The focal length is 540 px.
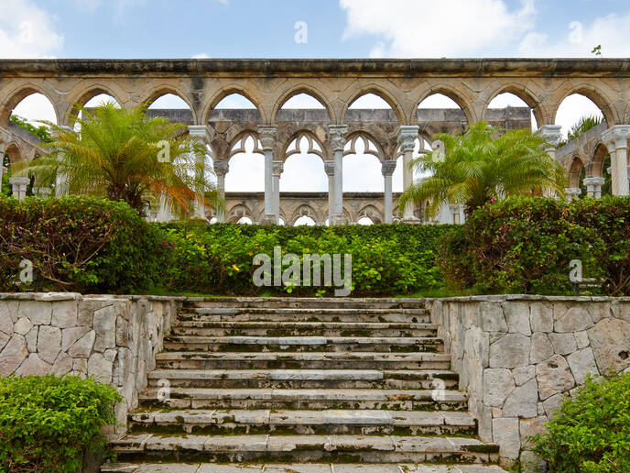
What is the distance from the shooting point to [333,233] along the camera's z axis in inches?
447

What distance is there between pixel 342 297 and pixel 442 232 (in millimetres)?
3955

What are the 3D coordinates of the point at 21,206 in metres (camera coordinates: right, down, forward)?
(-2.94, -0.28, 5.47)

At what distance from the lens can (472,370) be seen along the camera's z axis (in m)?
5.11

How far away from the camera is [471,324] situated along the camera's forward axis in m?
5.29

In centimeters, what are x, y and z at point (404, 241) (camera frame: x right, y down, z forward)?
(192, 15, 1188)

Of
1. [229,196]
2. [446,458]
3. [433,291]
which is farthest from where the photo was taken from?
[229,196]

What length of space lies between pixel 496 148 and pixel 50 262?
8.90 meters

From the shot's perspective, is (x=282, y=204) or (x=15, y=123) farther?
(x=282, y=204)

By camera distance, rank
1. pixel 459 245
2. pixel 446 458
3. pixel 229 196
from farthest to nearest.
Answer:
1. pixel 229 196
2. pixel 459 245
3. pixel 446 458

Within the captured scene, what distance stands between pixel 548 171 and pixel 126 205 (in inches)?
343

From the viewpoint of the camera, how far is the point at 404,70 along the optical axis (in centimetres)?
1584

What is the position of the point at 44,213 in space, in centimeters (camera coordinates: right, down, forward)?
(-269, -21, 541)

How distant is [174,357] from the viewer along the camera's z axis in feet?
19.5

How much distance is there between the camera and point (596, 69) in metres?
15.6

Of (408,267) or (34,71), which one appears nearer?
(408,267)

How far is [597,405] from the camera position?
414 centimetres

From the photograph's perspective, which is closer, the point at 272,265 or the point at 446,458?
the point at 446,458

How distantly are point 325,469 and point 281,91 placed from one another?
13.3m

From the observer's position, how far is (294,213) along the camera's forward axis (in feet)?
100

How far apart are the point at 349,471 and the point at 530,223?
2.88m

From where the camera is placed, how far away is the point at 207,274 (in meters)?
9.08

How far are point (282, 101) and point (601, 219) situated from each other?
39.1 ft
